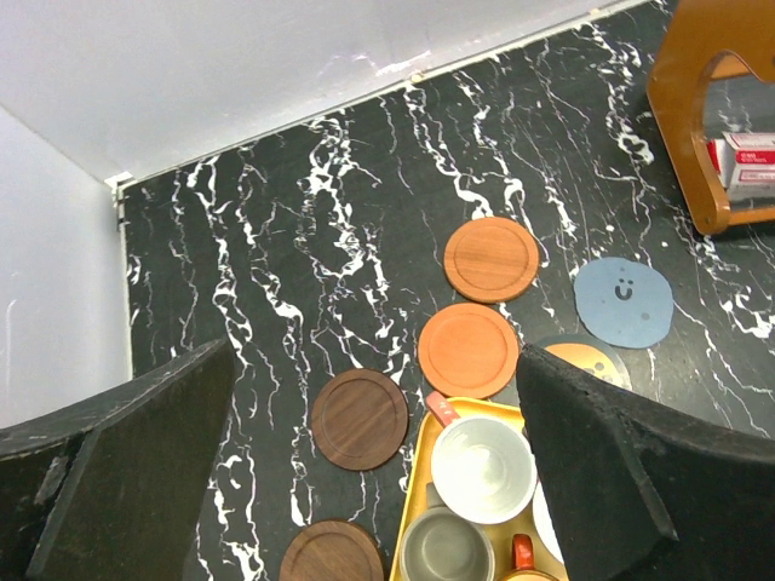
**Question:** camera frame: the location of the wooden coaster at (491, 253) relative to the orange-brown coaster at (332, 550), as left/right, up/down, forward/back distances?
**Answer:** Right: 5.7 in, up: 9.8 in and forward: 2.7 in

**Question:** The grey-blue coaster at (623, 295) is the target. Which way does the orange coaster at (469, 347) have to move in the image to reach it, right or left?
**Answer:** Right

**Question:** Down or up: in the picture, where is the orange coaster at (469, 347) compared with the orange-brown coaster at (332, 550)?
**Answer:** Up

